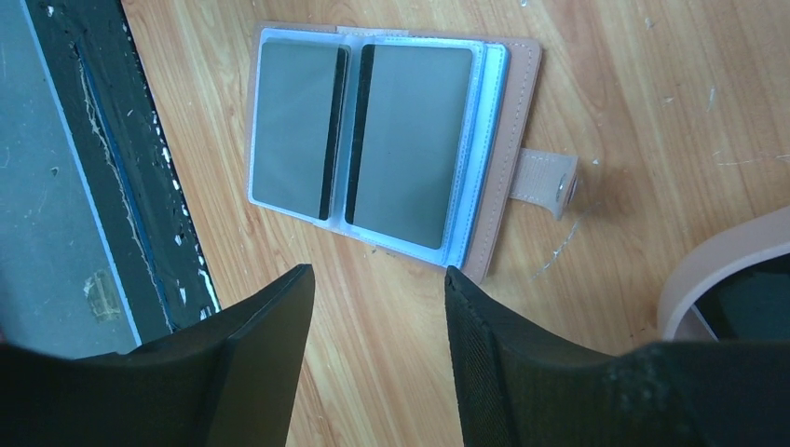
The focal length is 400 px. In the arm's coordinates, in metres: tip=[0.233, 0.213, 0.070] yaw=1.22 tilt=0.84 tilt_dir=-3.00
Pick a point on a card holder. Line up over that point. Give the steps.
Card holder: at (376, 104)
Where the gripper would land: (421, 250)
Offset right in the image ~ -0.022 m
Offset up in the image ~ 0.066 m
Image right, in the arm's axes = (cos(yaw), sin(yaw)) = (cos(1.22), sin(1.22)) = (0.344, 0.939)
Image up, in the arm's axes = (-sin(yaw), cos(yaw)) = (-0.939, 0.344)
Move = offset right * image right + offset up * image up = -0.022 * (0.344, 0.939) + 0.066 * (-0.939, 0.344) = (-0.070, 0.002) m
Goal = tip + move = (0.233, 0.213) + (-0.070, 0.002) = (0.163, 0.215) m
Distance to move = sqrt((-0.070)**2 + 0.002**2) = 0.070 m
Lined up before moving (within 0.02 m)? 0.070 >= 0.02, so no
